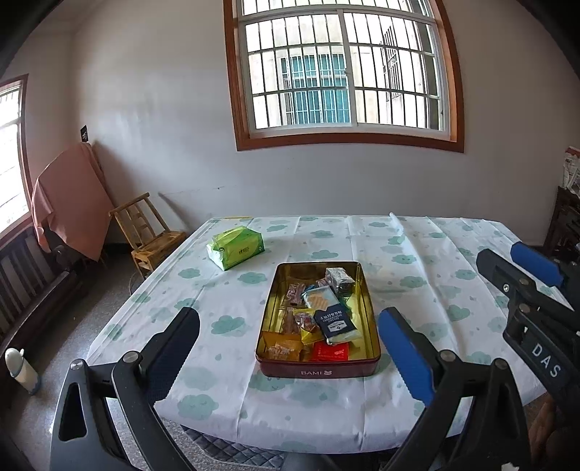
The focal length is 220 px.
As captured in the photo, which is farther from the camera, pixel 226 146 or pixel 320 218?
pixel 226 146

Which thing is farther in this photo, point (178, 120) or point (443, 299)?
point (178, 120)

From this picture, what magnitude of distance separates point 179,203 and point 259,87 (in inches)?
43.17

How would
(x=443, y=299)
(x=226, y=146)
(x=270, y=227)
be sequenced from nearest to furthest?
1. (x=443, y=299)
2. (x=270, y=227)
3. (x=226, y=146)

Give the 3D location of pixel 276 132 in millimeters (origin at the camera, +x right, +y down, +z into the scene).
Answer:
(-87, -758, 1344)

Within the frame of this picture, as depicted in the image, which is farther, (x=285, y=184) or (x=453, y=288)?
(x=285, y=184)

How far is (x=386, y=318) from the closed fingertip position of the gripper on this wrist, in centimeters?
5.8

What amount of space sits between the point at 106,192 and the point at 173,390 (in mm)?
2367

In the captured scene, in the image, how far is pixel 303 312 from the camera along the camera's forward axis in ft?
1.15

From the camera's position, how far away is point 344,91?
1.24 meters

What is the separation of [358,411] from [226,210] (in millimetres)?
1555

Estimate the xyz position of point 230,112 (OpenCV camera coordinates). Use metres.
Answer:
(-0.390, -0.879, 1.245)

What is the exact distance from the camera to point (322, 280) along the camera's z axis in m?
0.45

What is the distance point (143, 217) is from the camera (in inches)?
58.47

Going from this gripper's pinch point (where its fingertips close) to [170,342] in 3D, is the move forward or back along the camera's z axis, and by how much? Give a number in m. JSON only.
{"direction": "back", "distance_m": 0.053}

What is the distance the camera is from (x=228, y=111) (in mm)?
1242

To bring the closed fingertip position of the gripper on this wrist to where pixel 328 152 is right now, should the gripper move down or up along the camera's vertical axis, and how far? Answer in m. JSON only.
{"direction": "up", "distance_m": 0.614}

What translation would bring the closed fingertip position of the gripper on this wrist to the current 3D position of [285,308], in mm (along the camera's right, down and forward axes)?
(-6, 78, 263)

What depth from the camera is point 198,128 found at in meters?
1.32

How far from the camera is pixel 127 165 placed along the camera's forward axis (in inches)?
59.95

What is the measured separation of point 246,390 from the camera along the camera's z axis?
275 mm

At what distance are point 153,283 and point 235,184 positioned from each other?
1.10m

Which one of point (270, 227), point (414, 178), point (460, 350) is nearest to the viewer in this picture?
point (460, 350)

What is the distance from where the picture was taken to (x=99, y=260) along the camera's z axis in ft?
5.66

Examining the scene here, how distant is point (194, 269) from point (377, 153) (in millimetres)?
1220

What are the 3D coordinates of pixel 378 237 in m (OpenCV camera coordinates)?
(0.270, -0.025, 0.632)

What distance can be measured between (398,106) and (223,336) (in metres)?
1.69
